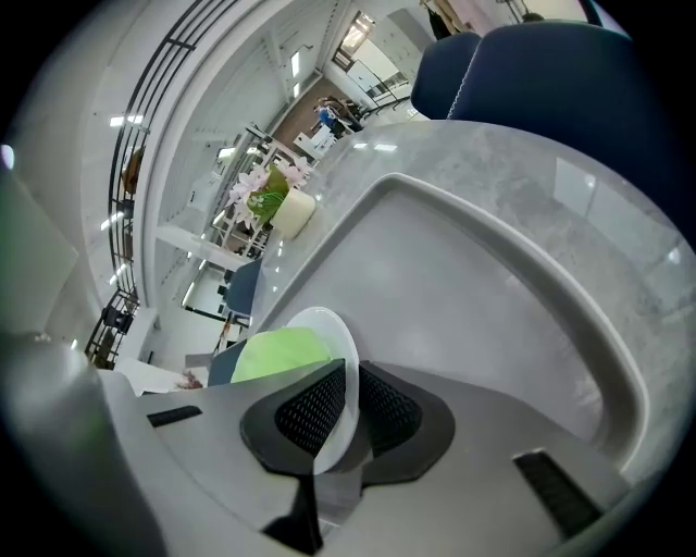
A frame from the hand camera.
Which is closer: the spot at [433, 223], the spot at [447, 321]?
the spot at [447, 321]
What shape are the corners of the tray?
The tray's corners are rounded.
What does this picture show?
A gripper holds the edge of a white plate with a light green item on it, above a grey tray on a shiny table in a bright indoor space with dark blue chairs and a pot of pink flowers.
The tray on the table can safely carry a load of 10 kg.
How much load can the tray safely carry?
The tray can safely carry 10 kg.
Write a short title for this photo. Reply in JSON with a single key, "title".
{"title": "Gripper at Work Over a Tabletop"}
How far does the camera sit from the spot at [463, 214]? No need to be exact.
4 inches
